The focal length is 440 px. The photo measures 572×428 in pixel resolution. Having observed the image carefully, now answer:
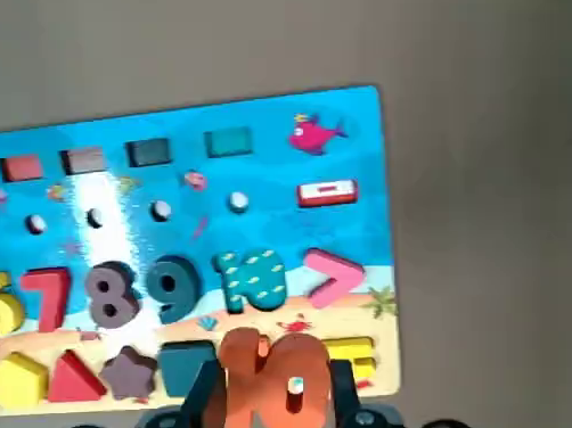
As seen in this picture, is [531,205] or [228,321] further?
[228,321]

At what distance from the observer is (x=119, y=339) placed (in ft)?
0.88

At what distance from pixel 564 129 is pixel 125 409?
301mm

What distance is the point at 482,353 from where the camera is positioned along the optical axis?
0.810 ft

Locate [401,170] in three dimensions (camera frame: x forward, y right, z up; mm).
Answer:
(232, 61, 23)

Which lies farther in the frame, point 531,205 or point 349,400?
point 531,205

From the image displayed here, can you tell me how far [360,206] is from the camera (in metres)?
0.23

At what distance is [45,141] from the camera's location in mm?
248

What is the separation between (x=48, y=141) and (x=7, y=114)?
28 mm

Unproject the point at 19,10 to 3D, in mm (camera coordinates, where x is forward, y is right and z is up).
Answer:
(237, -139, 106)

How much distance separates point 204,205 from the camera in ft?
0.80

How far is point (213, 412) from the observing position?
0.13m

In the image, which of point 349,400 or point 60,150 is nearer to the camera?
point 349,400

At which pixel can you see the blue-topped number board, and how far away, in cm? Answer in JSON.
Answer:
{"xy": [168, 244], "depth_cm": 25.2}

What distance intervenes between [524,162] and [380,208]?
0.08m

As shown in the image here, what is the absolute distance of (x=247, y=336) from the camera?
5.96 inches

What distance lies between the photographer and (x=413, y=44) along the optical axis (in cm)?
21.8
